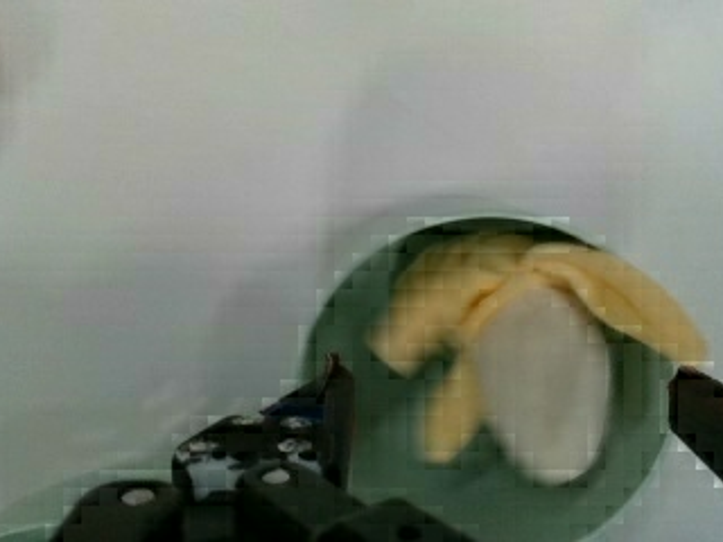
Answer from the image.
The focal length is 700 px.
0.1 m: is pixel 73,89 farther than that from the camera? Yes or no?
Yes
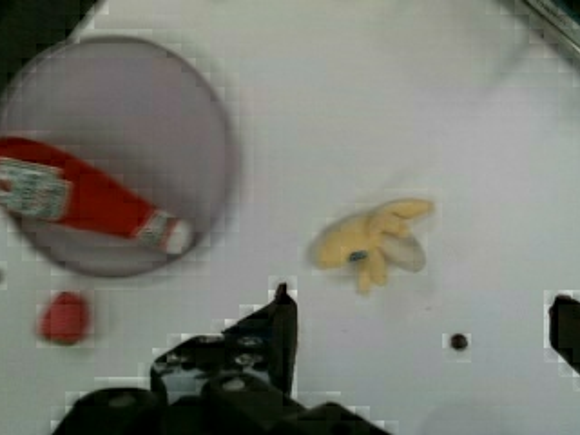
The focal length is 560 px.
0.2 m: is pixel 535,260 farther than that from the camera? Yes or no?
Yes
